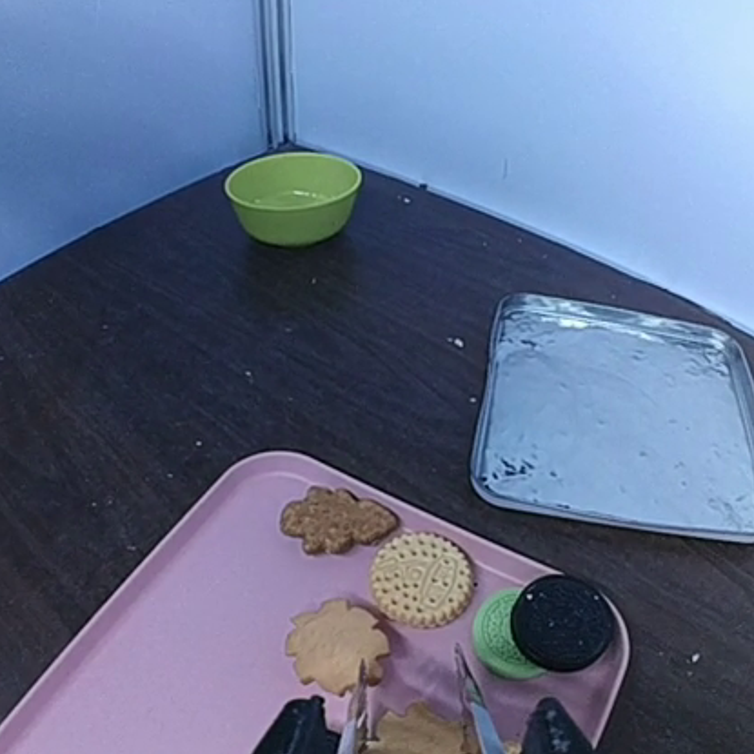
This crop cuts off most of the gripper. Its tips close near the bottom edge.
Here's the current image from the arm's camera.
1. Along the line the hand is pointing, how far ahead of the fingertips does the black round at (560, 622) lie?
12.9 cm along the approach axis.
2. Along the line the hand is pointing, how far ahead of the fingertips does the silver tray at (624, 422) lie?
26.9 cm along the approach axis.
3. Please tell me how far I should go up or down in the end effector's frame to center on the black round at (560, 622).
It's 10.4 cm down.
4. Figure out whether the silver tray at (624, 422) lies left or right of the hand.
Easy: right.
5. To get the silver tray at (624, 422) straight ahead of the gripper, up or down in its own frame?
It's down in the gripper's frame.
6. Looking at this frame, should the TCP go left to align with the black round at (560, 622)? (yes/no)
No.
